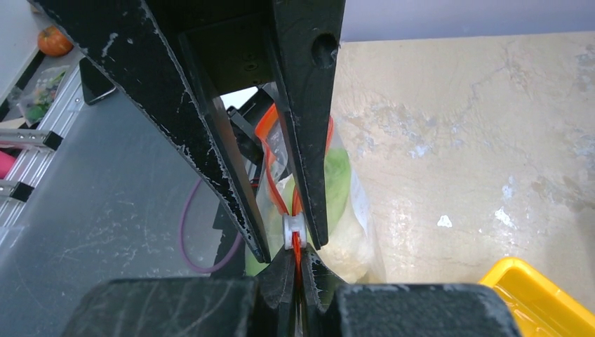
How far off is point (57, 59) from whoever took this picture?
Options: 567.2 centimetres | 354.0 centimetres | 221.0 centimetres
221.0 centimetres
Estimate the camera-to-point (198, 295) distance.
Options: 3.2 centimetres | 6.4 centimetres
3.2 centimetres
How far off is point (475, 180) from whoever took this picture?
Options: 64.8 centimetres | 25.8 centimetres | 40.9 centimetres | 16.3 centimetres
40.9 centimetres
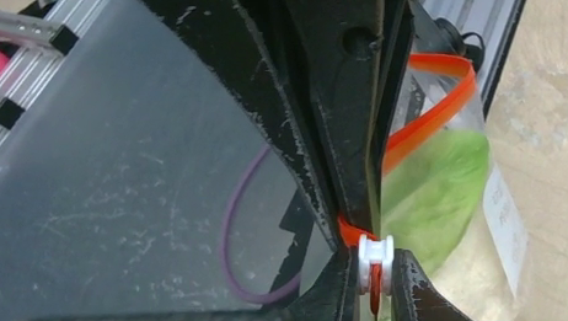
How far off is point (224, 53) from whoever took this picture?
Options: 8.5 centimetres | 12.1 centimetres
12.1 centimetres
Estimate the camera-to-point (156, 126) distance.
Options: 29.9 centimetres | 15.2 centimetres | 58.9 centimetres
58.9 centimetres
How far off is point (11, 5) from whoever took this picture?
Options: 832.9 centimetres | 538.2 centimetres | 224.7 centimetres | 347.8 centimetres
224.7 centimetres
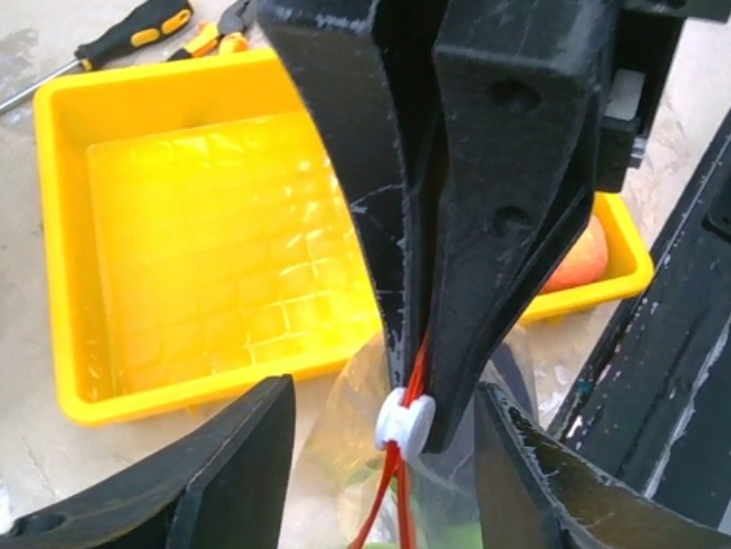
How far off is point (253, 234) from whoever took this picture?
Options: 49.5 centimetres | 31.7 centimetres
49.5 centimetres
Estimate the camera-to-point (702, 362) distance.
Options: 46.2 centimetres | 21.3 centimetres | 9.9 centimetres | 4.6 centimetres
46.2 centimetres
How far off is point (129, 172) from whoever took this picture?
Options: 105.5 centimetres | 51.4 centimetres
51.4 centimetres
